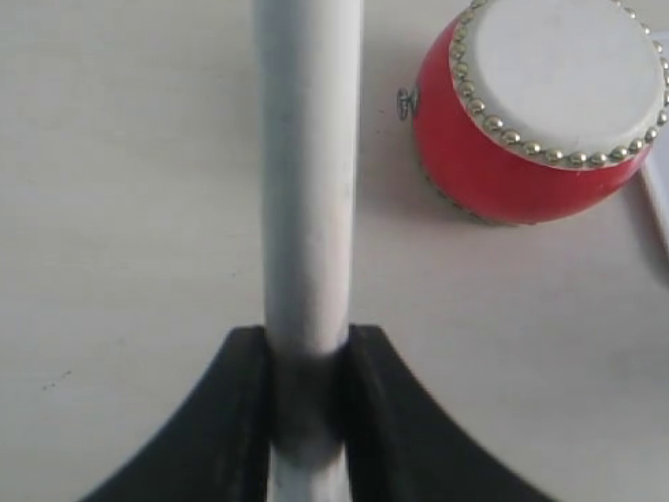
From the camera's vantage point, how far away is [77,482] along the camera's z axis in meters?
0.370

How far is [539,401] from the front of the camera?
0.414 metres

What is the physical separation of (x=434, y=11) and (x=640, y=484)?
1.111 ft

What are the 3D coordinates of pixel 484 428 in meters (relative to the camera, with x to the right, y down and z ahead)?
(0.086, 0.102, 0.405)

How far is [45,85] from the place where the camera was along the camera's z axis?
441mm

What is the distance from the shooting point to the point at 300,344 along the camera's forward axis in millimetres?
104

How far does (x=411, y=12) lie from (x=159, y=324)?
11.46 inches

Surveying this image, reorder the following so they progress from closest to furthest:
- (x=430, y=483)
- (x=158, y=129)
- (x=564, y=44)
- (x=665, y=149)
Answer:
(x=430, y=483) → (x=564, y=44) → (x=158, y=129) → (x=665, y=149)

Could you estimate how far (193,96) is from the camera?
1.483 feet

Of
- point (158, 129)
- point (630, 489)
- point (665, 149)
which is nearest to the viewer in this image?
point (630, 489)

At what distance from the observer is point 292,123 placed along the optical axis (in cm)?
8.4

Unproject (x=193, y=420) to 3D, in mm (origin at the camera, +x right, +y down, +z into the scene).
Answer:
(-18, 21, 86)

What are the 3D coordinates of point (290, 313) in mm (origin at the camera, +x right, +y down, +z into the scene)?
(-7, 9, 102)

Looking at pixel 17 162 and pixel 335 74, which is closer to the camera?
pixel 335 74

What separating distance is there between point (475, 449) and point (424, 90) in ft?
1.114

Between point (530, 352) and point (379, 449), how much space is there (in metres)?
0.361

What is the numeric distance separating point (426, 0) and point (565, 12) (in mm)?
150

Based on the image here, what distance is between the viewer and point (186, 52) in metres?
0.463

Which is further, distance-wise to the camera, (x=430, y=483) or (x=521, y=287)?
(x=521, y=287)

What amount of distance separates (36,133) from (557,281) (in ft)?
1.147

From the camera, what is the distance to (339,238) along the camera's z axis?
9.6 cm

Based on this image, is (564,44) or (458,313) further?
(458,313)

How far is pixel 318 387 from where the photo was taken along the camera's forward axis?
108 mm
